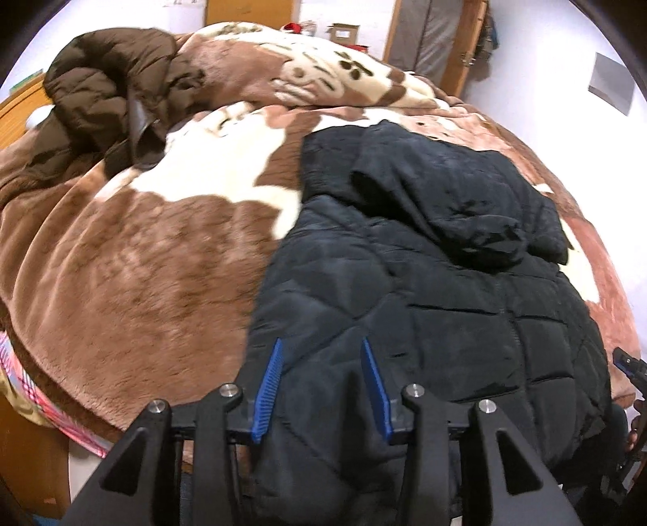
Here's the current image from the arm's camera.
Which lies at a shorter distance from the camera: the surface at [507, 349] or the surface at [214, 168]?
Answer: The surface at [507, 349].
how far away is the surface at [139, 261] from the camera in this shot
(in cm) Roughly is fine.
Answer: 22 centimetres.
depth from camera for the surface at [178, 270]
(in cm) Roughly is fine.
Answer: 22 centimetres.
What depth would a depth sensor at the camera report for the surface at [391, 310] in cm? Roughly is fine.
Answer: 19 centimetres.
